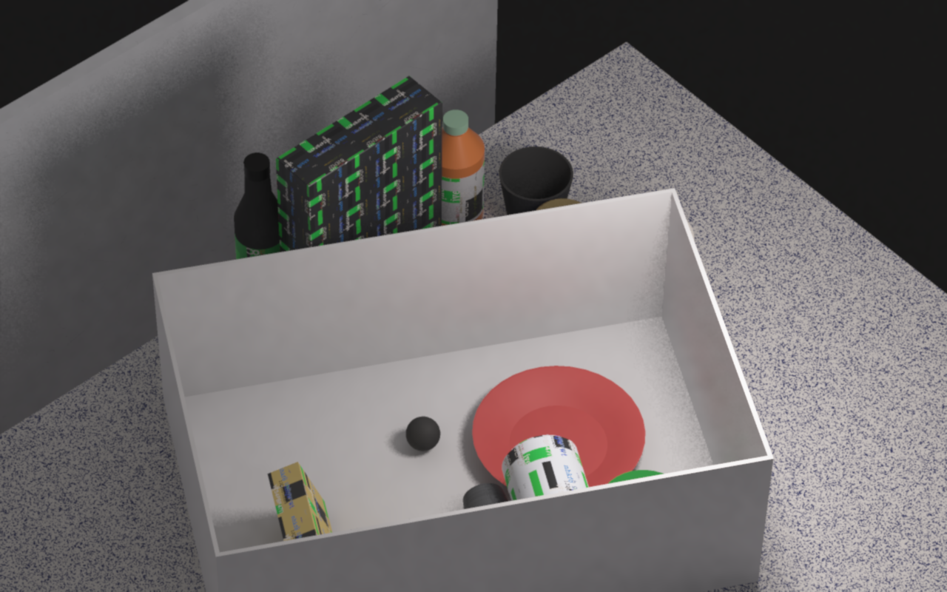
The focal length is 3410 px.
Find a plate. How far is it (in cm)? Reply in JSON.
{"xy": [563, 414], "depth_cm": 393.1}
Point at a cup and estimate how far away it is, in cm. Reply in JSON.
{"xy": [534, 178], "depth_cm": 412.7}
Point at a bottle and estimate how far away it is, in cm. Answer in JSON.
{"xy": [462, 170], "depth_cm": 403.8}
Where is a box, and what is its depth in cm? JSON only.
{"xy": [365, 172], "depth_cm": 388.0}
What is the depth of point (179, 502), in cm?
384.9
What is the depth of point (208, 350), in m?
3.894
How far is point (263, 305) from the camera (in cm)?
385.7
